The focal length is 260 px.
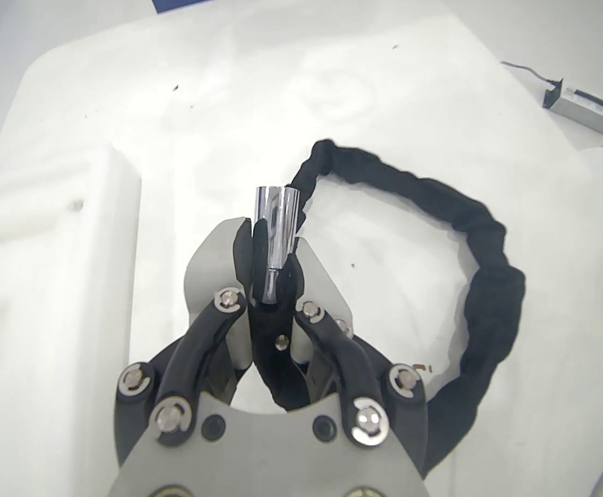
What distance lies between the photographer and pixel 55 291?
15.5 cm

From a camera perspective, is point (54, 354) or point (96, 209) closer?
point (54, 354)

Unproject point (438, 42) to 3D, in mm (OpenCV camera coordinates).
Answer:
(158, -237, 297)

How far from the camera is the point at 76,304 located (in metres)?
0.149

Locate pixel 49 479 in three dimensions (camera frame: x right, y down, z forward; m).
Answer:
(-0.136, 0.127, 0.113)

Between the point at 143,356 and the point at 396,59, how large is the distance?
375 mm

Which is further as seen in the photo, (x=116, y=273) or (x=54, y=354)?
(x=116, y=273)

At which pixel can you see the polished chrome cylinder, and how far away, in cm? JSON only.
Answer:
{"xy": [276, 222], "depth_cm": 11.6}

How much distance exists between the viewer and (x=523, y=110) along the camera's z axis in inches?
9.99

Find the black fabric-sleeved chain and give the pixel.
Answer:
(489, 263)

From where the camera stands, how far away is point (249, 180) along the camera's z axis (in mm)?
226

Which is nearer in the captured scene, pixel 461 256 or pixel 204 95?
pixel 461 256

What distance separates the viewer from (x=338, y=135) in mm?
245

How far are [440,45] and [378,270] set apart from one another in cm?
28.7

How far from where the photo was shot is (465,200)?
0.619 ft

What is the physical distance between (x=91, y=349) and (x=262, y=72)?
30.9cm

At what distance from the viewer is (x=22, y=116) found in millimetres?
275

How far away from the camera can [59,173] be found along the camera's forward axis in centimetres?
18.9

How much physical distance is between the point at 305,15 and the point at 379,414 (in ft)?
1.427
